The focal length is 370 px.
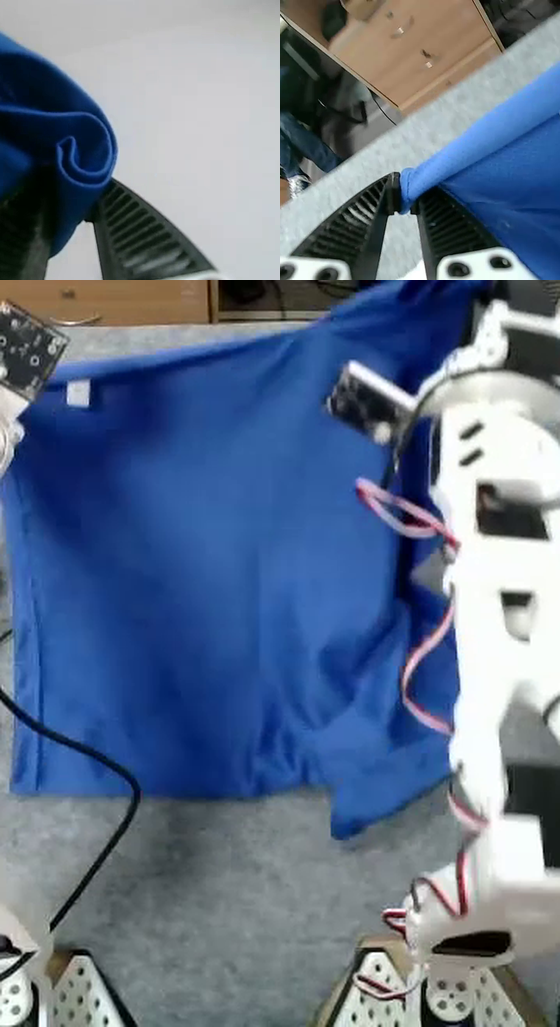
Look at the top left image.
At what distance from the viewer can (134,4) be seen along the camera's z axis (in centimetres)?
128.0

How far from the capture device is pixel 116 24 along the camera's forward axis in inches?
50.89

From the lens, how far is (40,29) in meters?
1.322

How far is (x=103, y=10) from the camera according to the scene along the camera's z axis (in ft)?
4.219

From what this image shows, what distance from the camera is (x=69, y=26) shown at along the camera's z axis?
1.306 m

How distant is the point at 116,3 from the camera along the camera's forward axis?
4.194 ft

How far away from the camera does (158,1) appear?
1.276 meters

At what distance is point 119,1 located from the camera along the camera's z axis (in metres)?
1.277
